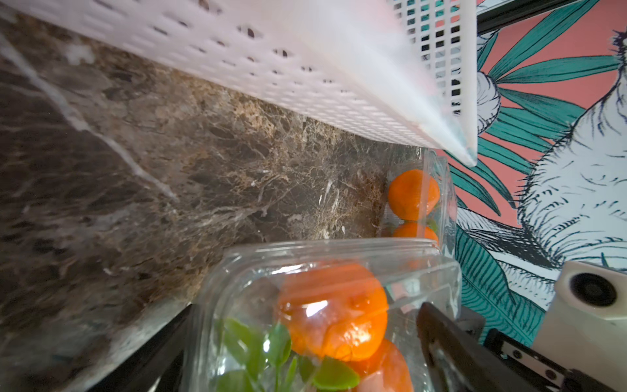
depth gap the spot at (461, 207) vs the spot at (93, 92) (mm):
435
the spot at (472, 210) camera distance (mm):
506
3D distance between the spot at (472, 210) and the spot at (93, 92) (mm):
632
